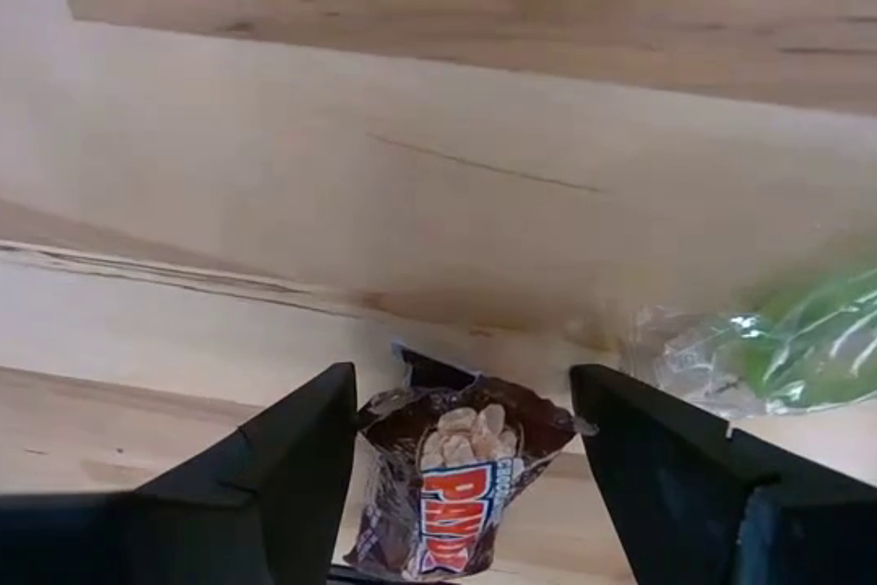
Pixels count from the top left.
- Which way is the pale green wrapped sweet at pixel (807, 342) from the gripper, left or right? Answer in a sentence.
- From the hand's current position, the pale green wrapped sweet at pixel (807, 342) is to the right.
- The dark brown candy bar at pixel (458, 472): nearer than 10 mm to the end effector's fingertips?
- No
